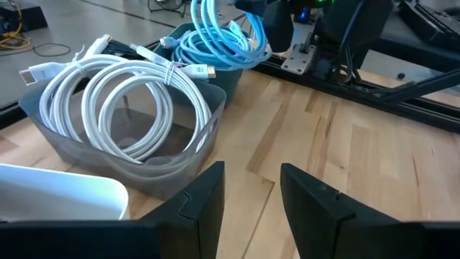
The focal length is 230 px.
> left or right of the gripper, the white bin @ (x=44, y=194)? Tell me briefly.
Confirmed: left.
